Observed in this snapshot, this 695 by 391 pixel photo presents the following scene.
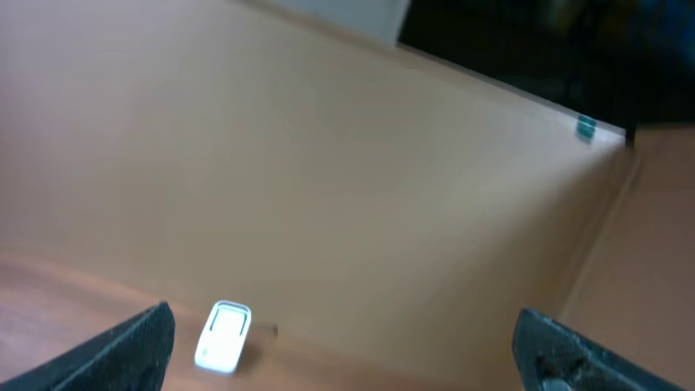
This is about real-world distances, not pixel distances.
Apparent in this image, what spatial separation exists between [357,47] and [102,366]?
818 millimetres

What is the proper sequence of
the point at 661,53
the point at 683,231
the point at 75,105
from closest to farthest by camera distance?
the point at 683,231 < the point at 75,105 < the point at 661,53

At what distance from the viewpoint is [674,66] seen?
2.419 meters

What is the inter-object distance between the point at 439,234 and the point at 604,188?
1.360 feet

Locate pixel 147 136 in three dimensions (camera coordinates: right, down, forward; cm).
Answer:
(-47.3, -13.9, 84.1)

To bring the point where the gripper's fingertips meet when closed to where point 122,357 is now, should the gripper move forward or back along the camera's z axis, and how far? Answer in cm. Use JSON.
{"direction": "back", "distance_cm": 2.2}

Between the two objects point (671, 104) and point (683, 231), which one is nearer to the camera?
point (683, 231)

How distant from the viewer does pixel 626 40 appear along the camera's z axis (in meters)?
2.400

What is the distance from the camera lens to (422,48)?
2.453 metres

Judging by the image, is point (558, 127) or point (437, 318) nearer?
point (558, 127)

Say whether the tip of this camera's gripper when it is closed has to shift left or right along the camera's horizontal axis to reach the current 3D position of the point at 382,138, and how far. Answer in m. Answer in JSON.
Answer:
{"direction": "right", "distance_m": 0.091}

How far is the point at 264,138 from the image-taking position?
0.837 metres

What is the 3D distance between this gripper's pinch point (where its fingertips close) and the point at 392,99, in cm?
77.2

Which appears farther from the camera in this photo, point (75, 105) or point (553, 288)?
point (553, 288)

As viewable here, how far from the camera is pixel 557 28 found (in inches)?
94.83

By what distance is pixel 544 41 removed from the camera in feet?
7.960

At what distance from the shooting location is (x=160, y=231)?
0.888 m

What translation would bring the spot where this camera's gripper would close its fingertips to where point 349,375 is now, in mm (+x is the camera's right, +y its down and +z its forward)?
(12, 411, 768)

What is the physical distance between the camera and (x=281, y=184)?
85.7 centimetres

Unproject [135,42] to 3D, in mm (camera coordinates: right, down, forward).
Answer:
(-479, -347, 800)

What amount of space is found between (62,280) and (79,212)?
17.0 cm

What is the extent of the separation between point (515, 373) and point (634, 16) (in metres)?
2.679

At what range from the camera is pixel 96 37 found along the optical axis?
0.800m

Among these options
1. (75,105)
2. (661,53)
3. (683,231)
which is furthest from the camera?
(661,53)

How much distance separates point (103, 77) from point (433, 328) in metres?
1.019

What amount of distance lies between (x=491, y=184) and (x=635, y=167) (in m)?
0.363

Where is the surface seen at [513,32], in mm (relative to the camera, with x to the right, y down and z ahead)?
(1170, -1124, 2423)
